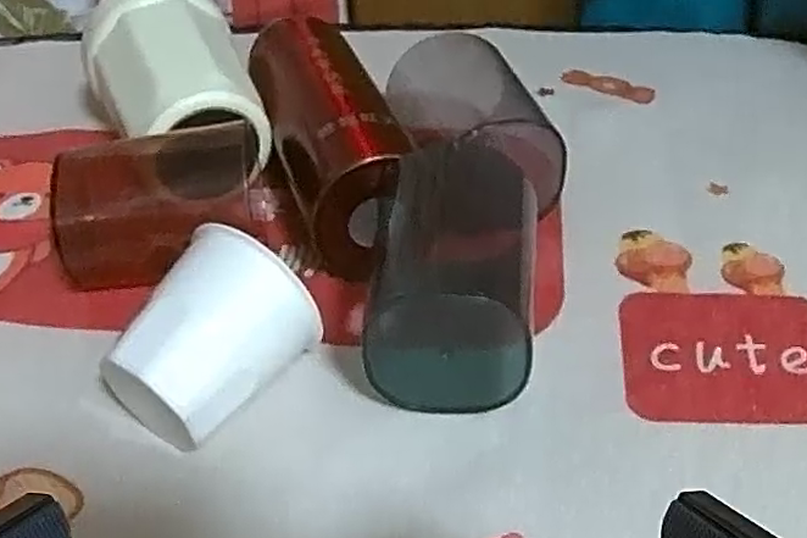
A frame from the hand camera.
Query: In a mirrored copy of the camera image, which side of the cream ribbed cup @ (x=166, y=73) would the shiny red metallic cup @ (x=330, y=134) appear on: left or right?
Result: Left.
Query: If the shiny red metallic cup @ (x=330, y=134) and the cream ribbed cup @ (x=166, y=73) were accidentally swapped, on which side of the cream ribbed cup @ (x=166, y=73) would the shiny red metallic cup @ (x=330, y=134) then be, right or left?
Result: Left.
